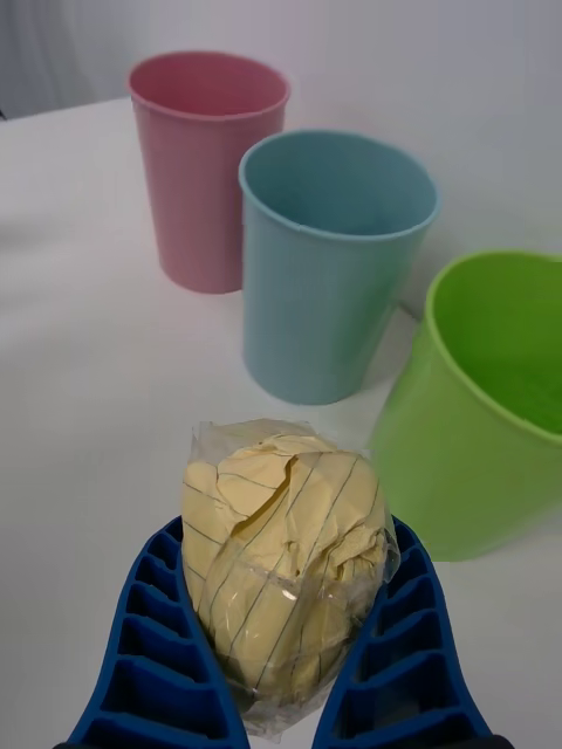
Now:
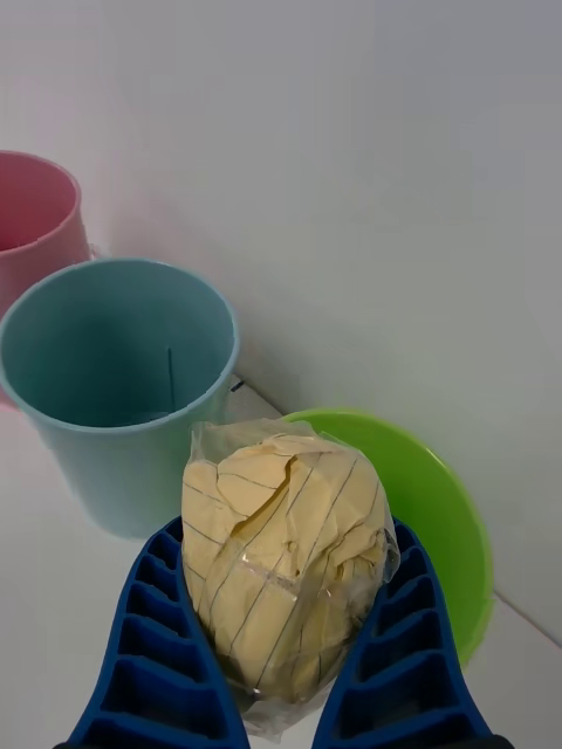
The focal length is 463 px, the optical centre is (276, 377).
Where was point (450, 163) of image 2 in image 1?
out of view
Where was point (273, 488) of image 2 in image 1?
moved
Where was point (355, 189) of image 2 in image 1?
out of view
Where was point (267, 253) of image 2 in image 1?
[463, 132]
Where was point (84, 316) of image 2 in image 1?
[293, 169]
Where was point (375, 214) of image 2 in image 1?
out of view
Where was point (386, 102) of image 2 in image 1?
out of view
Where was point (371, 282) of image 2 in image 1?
out of view
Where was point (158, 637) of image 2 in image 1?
on the gripper
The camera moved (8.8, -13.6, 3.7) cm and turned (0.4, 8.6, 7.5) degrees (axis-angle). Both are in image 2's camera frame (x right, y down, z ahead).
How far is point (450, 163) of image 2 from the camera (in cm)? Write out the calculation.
In image 1: out of view, so can't triangulate
Estimated depth ~ 26.8 cm
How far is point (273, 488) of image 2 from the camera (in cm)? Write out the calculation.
In image 1: it moved, so can't triangulate
Estimated depth ~ 10.2 cm
